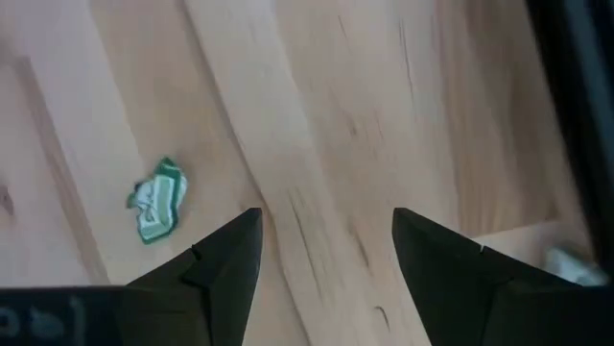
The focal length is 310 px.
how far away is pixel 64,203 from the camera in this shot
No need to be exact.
Around 17cm.
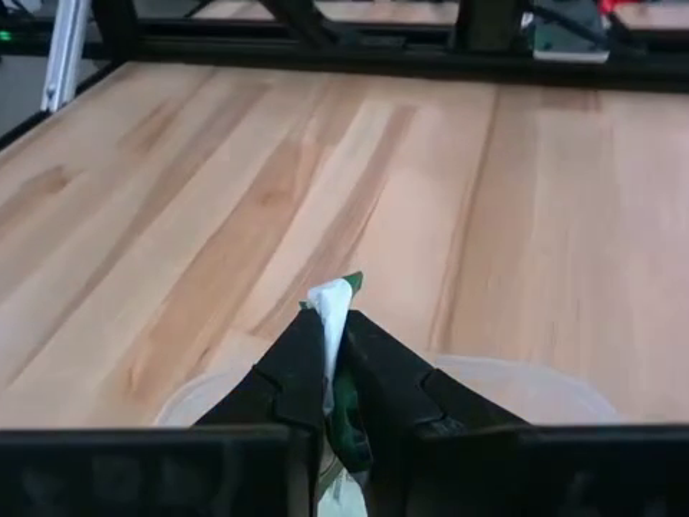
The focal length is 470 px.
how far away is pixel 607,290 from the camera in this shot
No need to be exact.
Around 23cm.
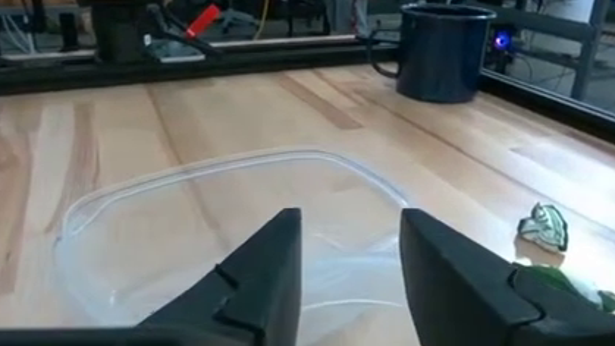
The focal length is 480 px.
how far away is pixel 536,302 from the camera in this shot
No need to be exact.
Around 6cm.
